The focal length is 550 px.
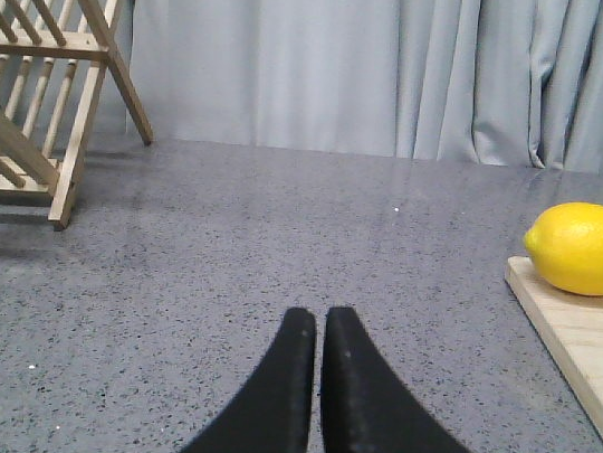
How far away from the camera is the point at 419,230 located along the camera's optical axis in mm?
530

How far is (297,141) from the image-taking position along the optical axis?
775mm

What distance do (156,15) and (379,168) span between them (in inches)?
13.57

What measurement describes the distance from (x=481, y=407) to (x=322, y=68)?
527 mm

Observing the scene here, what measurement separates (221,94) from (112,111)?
0.151m

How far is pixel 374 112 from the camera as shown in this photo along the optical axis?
743 mm

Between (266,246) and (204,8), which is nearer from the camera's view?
(266,246)

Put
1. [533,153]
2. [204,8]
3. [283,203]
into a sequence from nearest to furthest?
1. [283,203]
2. [204,8]
3. [533,153]

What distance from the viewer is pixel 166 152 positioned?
0.711 m

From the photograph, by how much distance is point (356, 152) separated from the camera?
2.524 feet

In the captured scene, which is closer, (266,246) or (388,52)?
(266,246)

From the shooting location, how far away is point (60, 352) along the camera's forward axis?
33.4 cm

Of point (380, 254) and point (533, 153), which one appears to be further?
point (533, 153)

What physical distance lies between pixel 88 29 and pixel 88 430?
0.443 metres

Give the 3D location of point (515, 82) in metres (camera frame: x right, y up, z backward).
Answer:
(0.279, 0.188, -0.703)

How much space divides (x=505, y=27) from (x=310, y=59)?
0.252 meters

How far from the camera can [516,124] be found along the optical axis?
733 mm

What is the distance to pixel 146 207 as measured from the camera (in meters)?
0.544

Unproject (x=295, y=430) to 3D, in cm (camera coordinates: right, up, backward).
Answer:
(-0.1, -2.6, -7.3)

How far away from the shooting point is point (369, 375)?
0.087 meters

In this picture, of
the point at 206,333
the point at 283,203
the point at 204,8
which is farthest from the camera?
the point at 204,8

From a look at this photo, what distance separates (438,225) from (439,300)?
0.490 ft

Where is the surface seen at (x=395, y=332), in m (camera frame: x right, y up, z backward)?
(0.063, -0.070, -0.371)
